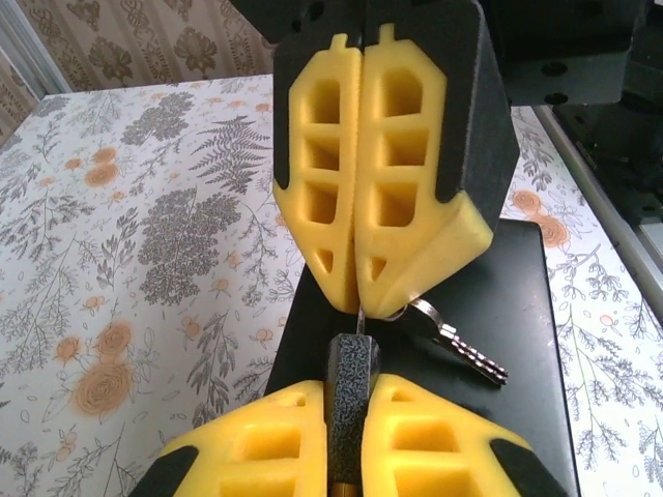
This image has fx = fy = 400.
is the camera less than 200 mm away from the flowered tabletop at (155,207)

no

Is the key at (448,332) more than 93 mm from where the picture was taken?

yes

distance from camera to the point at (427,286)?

103 mm

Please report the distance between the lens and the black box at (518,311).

136 mm

